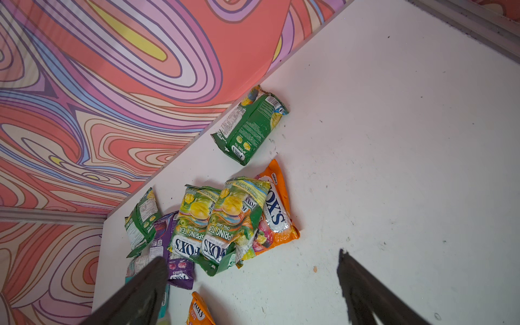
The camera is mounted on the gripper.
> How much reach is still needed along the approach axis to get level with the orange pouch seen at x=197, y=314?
11.7 centimetres more.
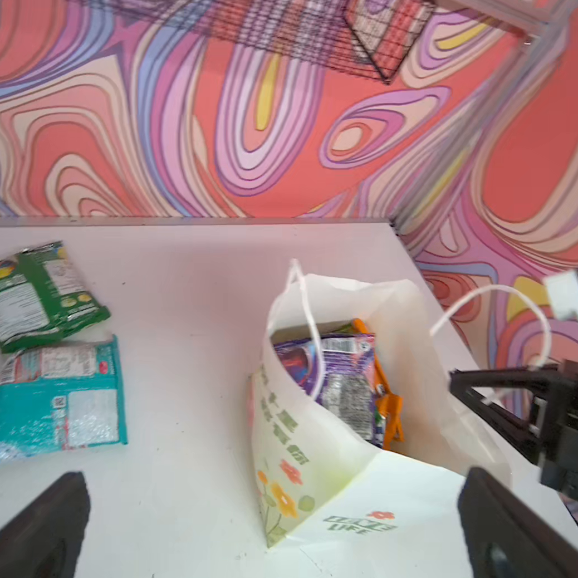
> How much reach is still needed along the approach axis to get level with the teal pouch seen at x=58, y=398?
26.5 centimetres more.
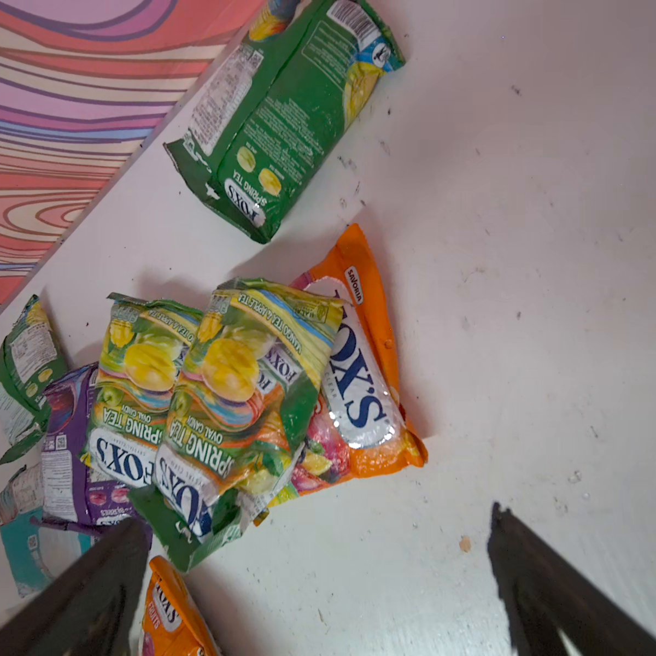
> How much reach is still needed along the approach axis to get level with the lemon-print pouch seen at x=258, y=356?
12.0 centimetres more.
